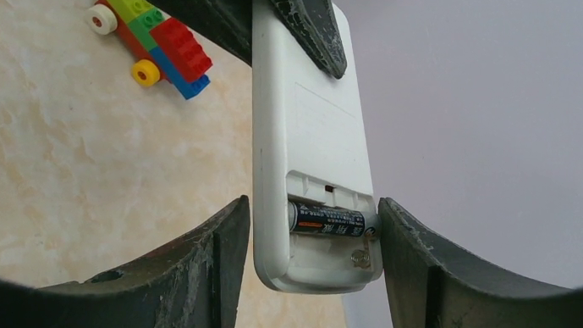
[request] Tell me: right or left, which way does the colourful toy-brick train have to move to be centred across the width of the photo?
[reply] Right
[request] When the colourful toy-brick train is moved over to the battery, does it end up farther from the camera or closer to it?
[reply] Closer
[request] Consider the colourful toy-brick train. Is the battery to its right or its left in the image?
[reply] Right
